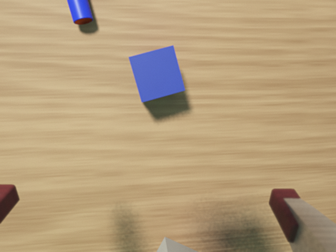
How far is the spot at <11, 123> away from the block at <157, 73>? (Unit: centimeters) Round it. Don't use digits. twelve centimetres
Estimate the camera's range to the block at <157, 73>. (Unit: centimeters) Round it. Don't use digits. seventeen centimetres
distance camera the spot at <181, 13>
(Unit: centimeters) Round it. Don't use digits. nineteen centimetres
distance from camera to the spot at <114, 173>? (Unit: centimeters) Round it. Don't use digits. twenty centimetres
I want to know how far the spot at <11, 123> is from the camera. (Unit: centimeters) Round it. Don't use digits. nineteen centimetres
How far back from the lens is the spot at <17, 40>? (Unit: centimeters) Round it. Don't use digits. eighteen centimetres
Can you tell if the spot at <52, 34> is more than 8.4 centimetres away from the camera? yes
